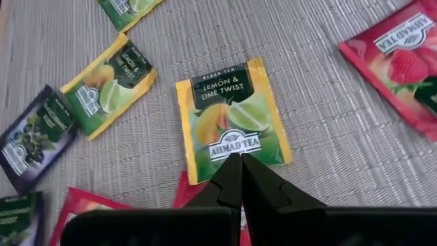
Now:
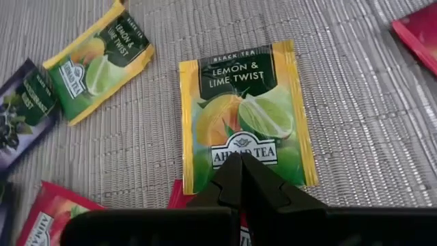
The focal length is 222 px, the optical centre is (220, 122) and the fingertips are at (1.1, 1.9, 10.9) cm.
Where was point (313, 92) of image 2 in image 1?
[285, 101]
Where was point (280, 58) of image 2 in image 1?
[254, 72]
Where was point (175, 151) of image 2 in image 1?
[180, 154]
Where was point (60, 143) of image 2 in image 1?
[80, 155]
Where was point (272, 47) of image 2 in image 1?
[247, 64]
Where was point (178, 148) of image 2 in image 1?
[182, 152]
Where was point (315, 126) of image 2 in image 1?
[288, 127]
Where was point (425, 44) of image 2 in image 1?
[364, 61]
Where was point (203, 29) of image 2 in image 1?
[195, 53]
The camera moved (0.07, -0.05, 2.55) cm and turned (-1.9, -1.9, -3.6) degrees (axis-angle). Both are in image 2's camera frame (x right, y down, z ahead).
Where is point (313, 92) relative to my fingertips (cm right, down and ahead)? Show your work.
In image 1: (285, 101)
Lens distortion: small
Corrected for the turn = (285, 101) rotated by (1.9, 1.9, 3.6) degrees = (295, 98)
Shift in x = 295 - 313 = -18 px
Pixels from centre = 295 - 220 = 75 px
Depth = (focal length * move right - pixels from centre * move ahead) / shift = (222 * 0.07 - 75 * 2.55) / (-18) = (15.54 - 191.25) / (-18) = -175.71 / (-18) = 9.8 cm
Right of the camera = (x - centre x) * depth / focal length = (313 - 220) * 9.8 / 222 = 4.1 cm
Down from the camera = (y - centre y) * depth / focal length = (92 - 122) * 9.8 / 222 = -1.3 cm
Offset = (right, down, depth) - fingertips = (4.1, -1.3, 9.8) - (1.1, 1.9, 10.9) = (3.0, -3.2, -1.1) cm
Between the fingers? no
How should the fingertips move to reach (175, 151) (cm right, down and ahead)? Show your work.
In image 1: (180, 154)
Lens distortion: small
Corrected for the turn = (180, 154) rotated by (1.9, 1.9, 3.6) degrees = (186, 144)
Shift in x = 186 - 175 = 11 px
Pixels from centre = 186 - 220 = -34 px
Depth = (focal length * move right - pixels from centre * move ahead) / shift = (222 * 0.07 - (-34) * 2.55) / 11 = (15.54 - (-86.7)) / 11 = 102.24 / 11 = 9.3 cm
Right of the camera = (x - centre x) * depth / focal length = (175 - 220) * 9.3 / 222 = -1.9 cm
Down from the camera = (y - centre y) * depth / focal length = (151 - 122) * 9.3 / 222 = 1.2 cm
Offset = (right, down, depth) - fingertips = (-1.9, 1.2, 9.3) - (1.1, 1.9, 10.9) = (-3.0, -0.7, -1.6) cm
Between the fingers? maybe
